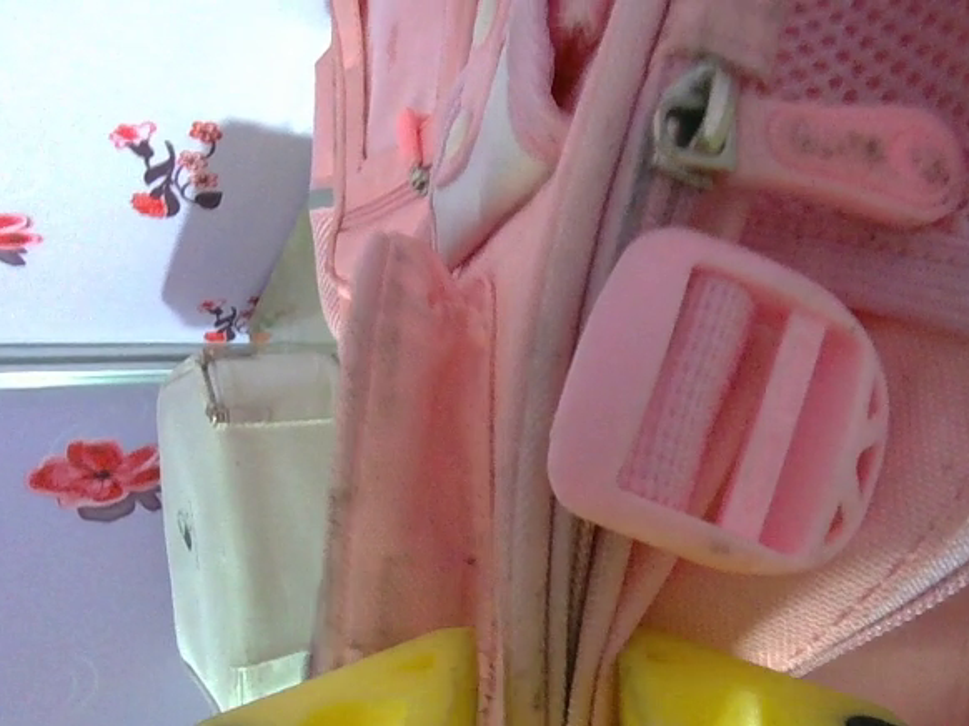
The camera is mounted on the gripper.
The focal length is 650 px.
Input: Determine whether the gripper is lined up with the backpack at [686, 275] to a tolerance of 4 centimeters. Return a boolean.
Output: false
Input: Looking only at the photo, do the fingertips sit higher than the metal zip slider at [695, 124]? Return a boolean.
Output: false
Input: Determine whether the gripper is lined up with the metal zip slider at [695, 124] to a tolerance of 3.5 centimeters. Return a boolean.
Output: false
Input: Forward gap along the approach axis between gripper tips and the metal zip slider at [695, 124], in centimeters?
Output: 1.3 centimeters
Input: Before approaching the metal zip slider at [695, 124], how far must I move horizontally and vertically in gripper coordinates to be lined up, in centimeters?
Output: 1.8 centimeters right, then 7.0 centimeters up
